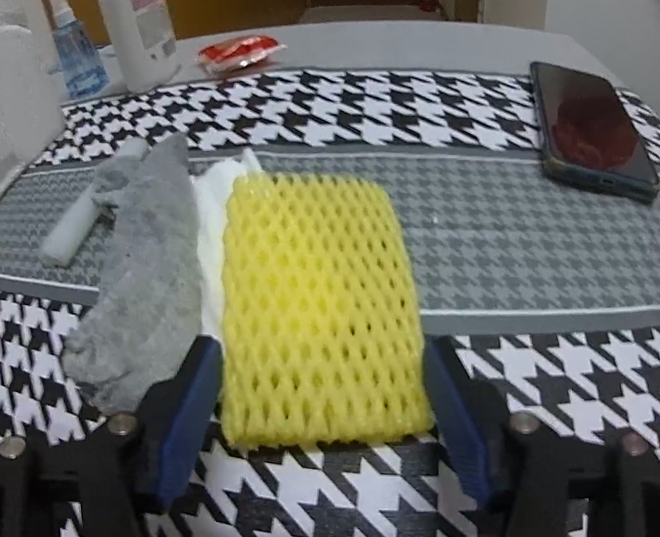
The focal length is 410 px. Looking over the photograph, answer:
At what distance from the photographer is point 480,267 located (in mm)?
163

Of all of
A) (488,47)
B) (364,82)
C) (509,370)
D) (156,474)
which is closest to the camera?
(156,474)

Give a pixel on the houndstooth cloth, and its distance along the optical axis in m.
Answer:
(616, 371), 0.123 m

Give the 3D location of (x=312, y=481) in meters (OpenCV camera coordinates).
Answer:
(-0.005, 0.067, 0.114)

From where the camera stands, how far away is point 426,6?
2893 mm

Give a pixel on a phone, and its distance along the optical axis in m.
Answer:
[591,134], 0.203 m

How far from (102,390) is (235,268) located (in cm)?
6.6

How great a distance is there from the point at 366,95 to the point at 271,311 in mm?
202

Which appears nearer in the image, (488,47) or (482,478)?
(482,478)

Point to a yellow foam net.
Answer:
(313,291)

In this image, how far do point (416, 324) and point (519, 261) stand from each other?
0.212 feet

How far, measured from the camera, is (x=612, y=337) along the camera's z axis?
0.433 feet

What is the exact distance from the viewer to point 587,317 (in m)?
0.140

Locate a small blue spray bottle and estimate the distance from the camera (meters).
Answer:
[70, 54], 0.323 meters

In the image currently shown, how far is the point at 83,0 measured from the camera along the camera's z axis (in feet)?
3.546

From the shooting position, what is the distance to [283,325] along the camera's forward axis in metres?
0.130

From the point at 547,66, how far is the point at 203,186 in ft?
0.949

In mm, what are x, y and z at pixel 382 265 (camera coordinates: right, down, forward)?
(19, -1, 148)

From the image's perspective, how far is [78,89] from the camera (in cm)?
35.5

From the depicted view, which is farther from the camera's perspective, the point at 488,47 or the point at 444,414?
the point at 488,47

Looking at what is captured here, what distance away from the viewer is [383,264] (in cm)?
14.8
